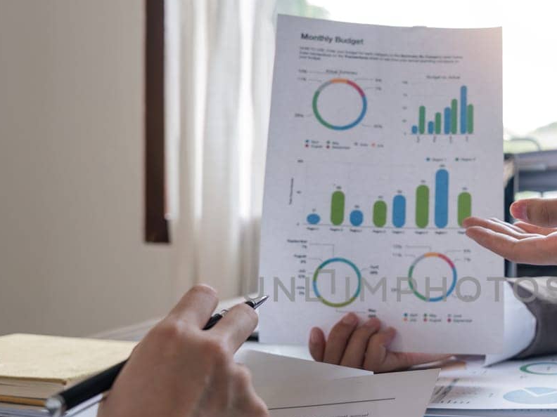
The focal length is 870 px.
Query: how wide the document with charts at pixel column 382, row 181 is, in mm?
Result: It's about 205 mm across.
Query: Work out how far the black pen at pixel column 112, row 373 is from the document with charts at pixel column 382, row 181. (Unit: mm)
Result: Straight line: 325 mm.
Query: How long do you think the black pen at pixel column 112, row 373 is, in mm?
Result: Around 140 mm long.
